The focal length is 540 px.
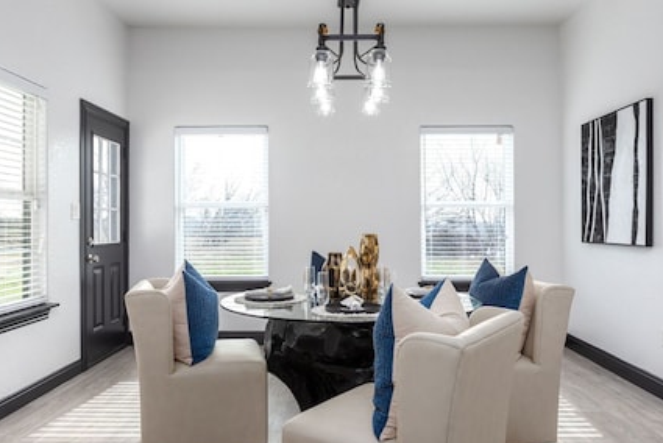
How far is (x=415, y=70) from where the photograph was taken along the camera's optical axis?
198 inches

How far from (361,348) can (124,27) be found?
3.91 m

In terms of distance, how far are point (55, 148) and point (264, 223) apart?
6.20 feet

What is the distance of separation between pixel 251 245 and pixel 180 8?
2.16 m

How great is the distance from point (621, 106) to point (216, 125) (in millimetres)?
3392

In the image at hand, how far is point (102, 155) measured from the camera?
15.0 feet

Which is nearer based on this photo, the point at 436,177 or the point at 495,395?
the point at 495,395

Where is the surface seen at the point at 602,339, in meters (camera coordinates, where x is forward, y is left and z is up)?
(4.19, -2.12, -0.92)

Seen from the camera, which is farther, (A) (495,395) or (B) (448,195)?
(B) (448,195)

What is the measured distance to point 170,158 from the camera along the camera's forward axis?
505 cm

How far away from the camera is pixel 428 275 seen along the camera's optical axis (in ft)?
16.7

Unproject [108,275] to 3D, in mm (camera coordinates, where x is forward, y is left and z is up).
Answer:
(4637, 1890, -457)

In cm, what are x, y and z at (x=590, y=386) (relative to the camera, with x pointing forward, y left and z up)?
(366, -177, -112)

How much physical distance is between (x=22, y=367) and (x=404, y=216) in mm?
3207

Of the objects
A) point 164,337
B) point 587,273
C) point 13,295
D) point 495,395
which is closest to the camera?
point 495,395

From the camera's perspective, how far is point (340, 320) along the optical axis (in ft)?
7.49

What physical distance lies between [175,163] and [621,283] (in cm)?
389

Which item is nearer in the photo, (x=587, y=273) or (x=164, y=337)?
(x=164, y=337)

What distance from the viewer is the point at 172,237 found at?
504cm

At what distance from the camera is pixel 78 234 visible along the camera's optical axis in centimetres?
413

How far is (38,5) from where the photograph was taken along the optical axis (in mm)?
3602

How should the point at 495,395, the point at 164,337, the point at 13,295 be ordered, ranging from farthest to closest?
the point at 13,295 > the point at 164,337 > the point at 495,395

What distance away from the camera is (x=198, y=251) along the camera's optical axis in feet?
16.8
